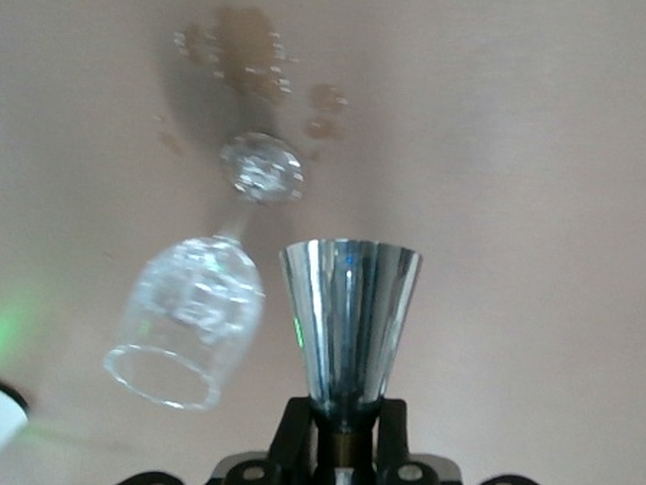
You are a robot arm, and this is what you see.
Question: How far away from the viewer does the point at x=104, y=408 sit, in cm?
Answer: 82.0 cm.

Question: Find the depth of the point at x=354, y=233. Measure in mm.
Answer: 479 mm.

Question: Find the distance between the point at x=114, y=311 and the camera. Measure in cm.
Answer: 64.2 cm.

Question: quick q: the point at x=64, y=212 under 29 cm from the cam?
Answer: No.

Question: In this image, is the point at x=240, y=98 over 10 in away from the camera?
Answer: Yes.

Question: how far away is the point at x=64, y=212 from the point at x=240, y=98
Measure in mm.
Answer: 237 mm.

